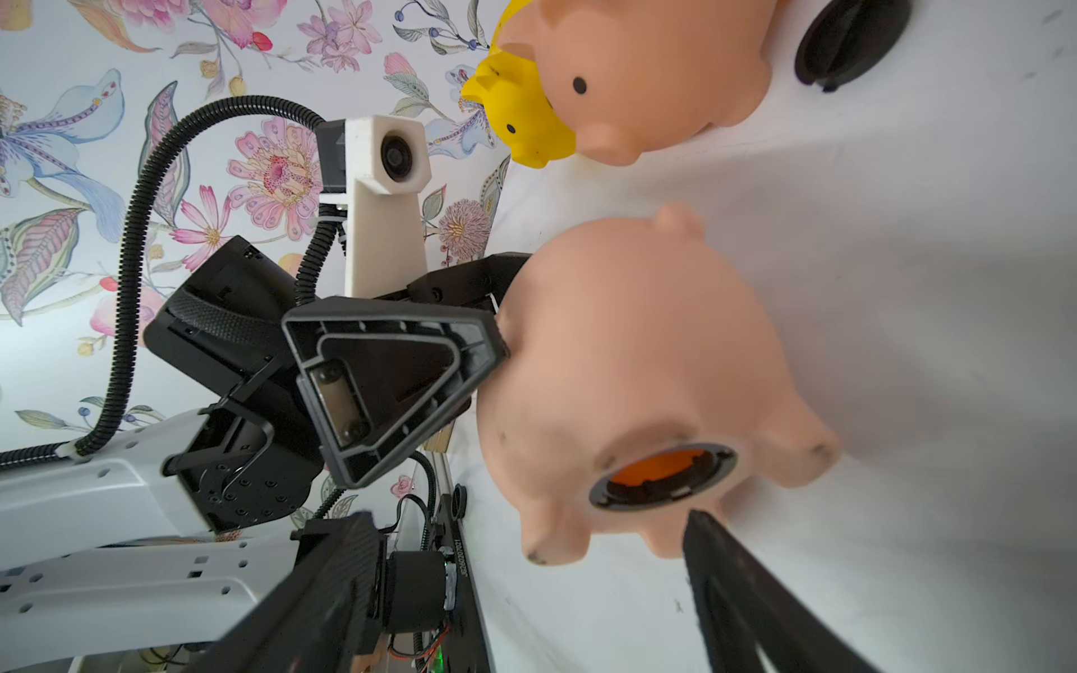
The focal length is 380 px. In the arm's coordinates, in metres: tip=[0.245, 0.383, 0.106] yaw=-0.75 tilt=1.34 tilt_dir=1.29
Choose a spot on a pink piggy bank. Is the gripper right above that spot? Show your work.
Pink piggy bank: pixel (648, 68)
Spot straight below the gripper: (766, 554)
Error right in the picture ~ 0.054 m (as if seen from straight overhead; perspective puts the point's pixel left of the landing spot)
Error up in the picture ~ 0.146 m
Picture right, in the arm's axes = (cos(yaw), sin(yaw)) = (cos(-0.75), sin(-0.75)) = (0.732, -0.682)
Picture up, in the arm's axes = (-sin(yaw), cos(yaw)) = (0.682, 0.732)
Move = error right * picture right + error up * picture up = 0.054 * (0.732, -0.682) + 0.146 * (0.682, 0.732) = (0.139, 0.070) m
New position = tip + move = (0.245, 0.383) + (0.139, 0.070) = (0.384, 0.453) m
Length of the move = sqrt(0.139**2 + 0.070**2) = 0.156 m
Lined up (within 0.02 m)? 0.156 >= 0.02, so no
